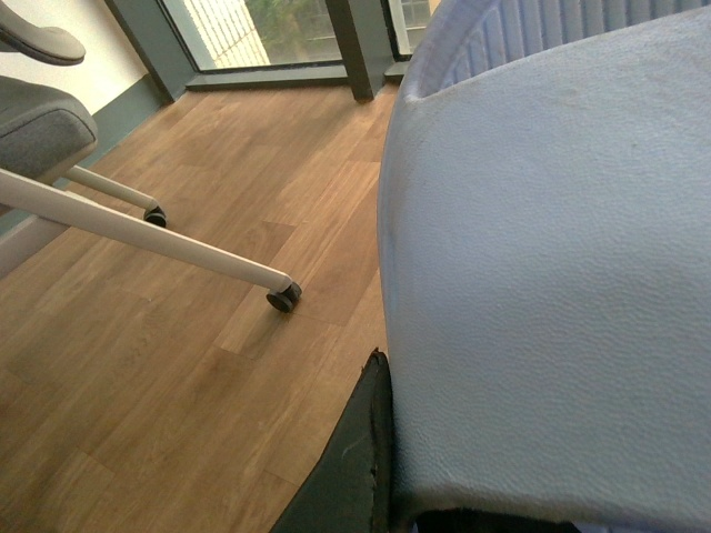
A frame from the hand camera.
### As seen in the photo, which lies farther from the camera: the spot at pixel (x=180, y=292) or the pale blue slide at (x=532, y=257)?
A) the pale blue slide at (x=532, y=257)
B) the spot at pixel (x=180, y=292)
B) the spot at pixel (x=180, y=292)

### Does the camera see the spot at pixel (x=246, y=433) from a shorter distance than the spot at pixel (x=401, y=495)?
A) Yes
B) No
B) No

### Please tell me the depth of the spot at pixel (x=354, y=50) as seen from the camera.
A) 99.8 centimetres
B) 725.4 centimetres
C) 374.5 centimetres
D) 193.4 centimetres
A) 99.8 centimetres

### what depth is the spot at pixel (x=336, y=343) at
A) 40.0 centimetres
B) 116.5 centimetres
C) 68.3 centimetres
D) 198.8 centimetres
C) 68.3 centimetres

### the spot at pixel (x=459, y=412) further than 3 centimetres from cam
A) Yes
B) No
A) Yes

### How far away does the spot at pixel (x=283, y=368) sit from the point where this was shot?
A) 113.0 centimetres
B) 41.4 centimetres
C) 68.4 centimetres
C) 68.4 centimetres

